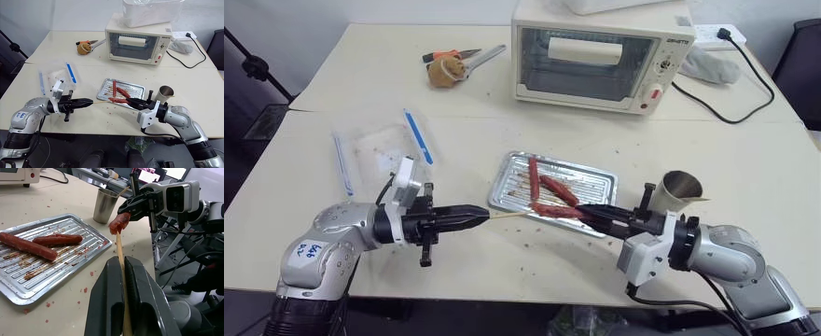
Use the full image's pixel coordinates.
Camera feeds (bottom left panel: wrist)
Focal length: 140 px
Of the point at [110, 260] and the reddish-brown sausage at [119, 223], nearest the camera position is the point at [110, 260].
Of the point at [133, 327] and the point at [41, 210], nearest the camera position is the point at [133, 327].
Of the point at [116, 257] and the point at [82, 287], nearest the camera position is the point at [116, 257].
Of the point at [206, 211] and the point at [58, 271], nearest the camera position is the point at [58, 271].
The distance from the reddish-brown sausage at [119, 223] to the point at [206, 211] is 29.3 cm.
